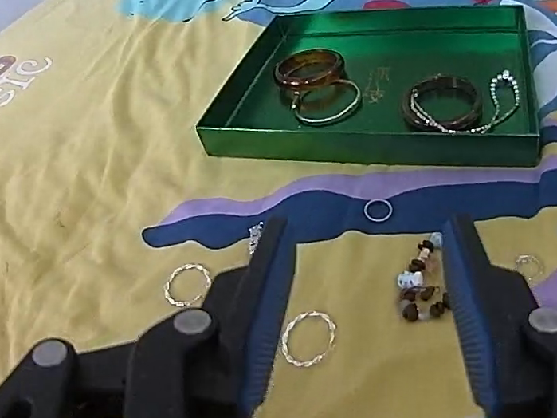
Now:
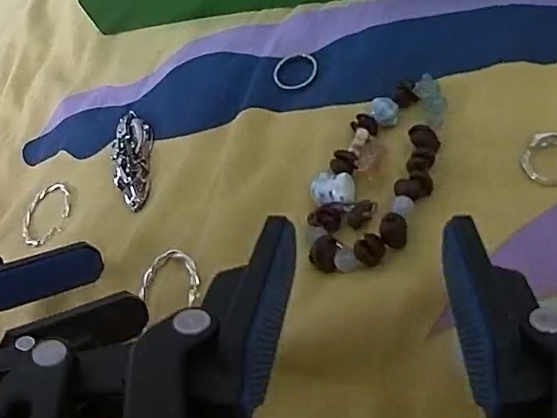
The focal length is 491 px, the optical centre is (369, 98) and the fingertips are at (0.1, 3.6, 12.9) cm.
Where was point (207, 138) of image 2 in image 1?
[322, 246]
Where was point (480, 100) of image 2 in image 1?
[489, 236]
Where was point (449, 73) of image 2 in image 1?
[472, 220]
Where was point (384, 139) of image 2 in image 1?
[438, 255]
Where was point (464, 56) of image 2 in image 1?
[481, 210]
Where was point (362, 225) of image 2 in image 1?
[430, 298]
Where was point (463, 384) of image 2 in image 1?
[465, 385]
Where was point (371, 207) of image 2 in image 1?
[434, 289]
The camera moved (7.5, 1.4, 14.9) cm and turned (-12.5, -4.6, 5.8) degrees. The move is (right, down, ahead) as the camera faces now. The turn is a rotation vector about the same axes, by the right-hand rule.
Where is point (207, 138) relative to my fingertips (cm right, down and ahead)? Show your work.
In image 1: (322, 246)
Lens distortion: small
Corrected for the turn = (322, 246) rotated by (12.5, 4.6, -5.8) degrees = (372, 136)
Disparity in x = 372 - 207 = 165 px
Pixels from centre = 372 - 369 = 3 px
Depth = (focal length * move right - pixels from centre * move ahead) / disparity = (491 * 7.5 - 3 * 14.9) / 165 = (3682.5 - 44.7) / 165 = 3637.8 / 165 = 22.0 cm
Right of the camera ≈ -7.6 cm
Down from the camera ≈ 1.9 cm
Offset = (right, down, depth) - fingertips = (-7.6, 1.9, 22.0) - (0.1, 3.6, 12.9) = (-7.7, -1.7, 9.1) cm
Between the fingers? no
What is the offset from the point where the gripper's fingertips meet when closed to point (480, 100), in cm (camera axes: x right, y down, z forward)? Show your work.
In image 1: (489, 236)
Lens distortion: too large to triangulate
Depth ≈ 18.0 cm
Right of the camera = (x - centre x) * depth / focal length = (480 - 369) * 18.0 / 491 = 4.1 cm
Down from the camera = (y - centre y) * depth / focal length = (100 - 98) * 18.0 / 491 = 0.1 cm
Offset = (right, down, depth) - fingertips = (4.1, 0.1, 18.0) - (0.1, 3.6, 12.9) = (4.0, -3.5, 5.1) cm
Between the fingers? no
